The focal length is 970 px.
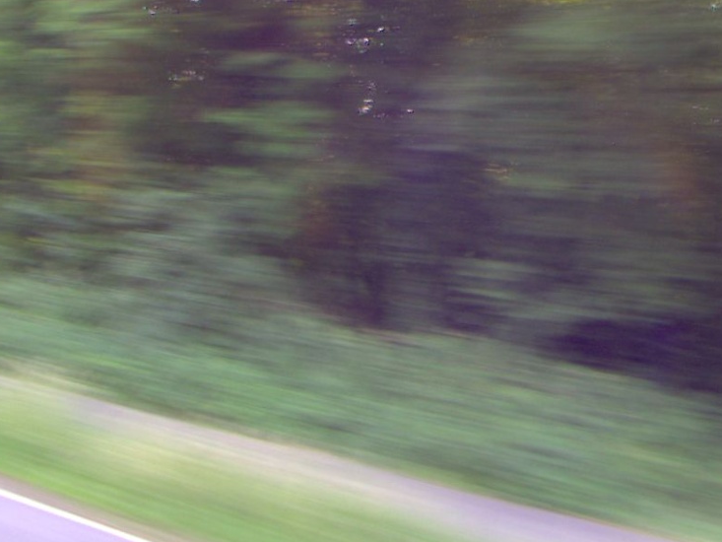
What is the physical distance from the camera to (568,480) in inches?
328

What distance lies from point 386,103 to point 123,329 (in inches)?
177

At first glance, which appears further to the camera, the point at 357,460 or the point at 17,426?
the point at 357,460

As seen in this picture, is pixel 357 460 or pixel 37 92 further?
pixel 37 92

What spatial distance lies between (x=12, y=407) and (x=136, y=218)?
17.0 ft

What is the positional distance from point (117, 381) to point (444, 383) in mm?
3838

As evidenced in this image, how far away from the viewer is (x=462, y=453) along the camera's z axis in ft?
30.0

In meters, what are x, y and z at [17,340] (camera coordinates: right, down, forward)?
(-4.25, 0.84, 12.54)

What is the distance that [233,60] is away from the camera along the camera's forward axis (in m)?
14.7

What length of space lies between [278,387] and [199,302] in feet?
5.45

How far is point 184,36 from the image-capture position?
44.8ft

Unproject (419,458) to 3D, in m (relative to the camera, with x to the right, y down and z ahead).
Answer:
(0.58, 1.76, 9.38)

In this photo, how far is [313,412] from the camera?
10.1 meters

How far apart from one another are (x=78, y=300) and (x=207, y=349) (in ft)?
7.71

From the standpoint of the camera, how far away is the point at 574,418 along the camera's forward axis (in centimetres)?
981

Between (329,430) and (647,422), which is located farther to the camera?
(329,430)

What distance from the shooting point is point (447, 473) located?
9021mm

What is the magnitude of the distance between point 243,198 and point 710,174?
1230 centimetres

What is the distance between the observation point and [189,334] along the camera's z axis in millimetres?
12757

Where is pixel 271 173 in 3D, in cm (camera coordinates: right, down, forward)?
(-125, -133, 1419)

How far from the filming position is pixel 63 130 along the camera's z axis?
14.3 m

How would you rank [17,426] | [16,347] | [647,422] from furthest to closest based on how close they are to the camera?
[16,347] → [647,422] → [17,426]

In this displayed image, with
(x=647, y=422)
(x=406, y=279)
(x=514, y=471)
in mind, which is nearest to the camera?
(x=514, y=471)
